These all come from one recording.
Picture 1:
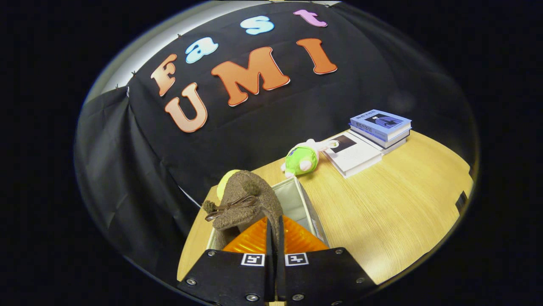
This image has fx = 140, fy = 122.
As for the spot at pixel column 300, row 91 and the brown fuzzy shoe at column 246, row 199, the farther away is the spot at pixel column 300, row 91.
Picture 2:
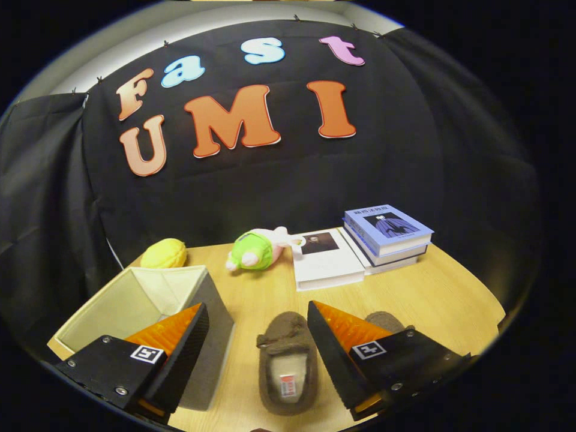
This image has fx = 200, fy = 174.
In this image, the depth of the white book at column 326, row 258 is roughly 473 mm.
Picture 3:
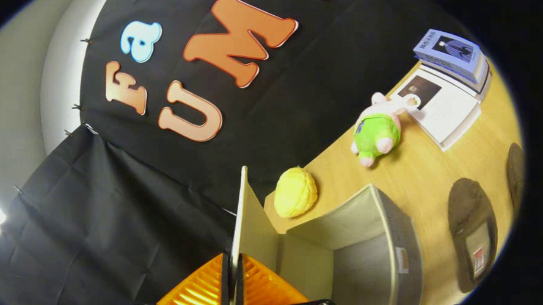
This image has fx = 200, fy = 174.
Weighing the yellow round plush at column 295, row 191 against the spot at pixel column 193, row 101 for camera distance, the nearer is the yellow round plush at column 295, row 191.
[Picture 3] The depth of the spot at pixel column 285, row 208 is 621 mm.
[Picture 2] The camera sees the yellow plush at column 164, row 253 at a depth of 519 mm.
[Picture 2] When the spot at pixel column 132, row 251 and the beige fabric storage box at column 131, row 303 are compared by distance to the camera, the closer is the beige fabric storage box at column 131, row 303.
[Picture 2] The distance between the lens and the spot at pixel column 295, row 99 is 655 mm.
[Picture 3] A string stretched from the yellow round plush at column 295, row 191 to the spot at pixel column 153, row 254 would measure 753 mm.
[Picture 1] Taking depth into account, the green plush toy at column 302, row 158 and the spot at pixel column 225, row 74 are 643 mm apart.
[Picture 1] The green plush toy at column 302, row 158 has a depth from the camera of 469 mm.
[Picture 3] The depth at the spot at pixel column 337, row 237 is 344 mm.
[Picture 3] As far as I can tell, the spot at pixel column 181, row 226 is 897 mm from the camera.
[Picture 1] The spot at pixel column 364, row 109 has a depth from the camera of 694 mm.
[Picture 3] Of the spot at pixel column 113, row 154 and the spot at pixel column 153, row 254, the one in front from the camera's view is the spot at pixel column 153, row 254.
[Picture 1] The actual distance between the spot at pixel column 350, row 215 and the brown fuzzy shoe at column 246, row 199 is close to 281 mm.
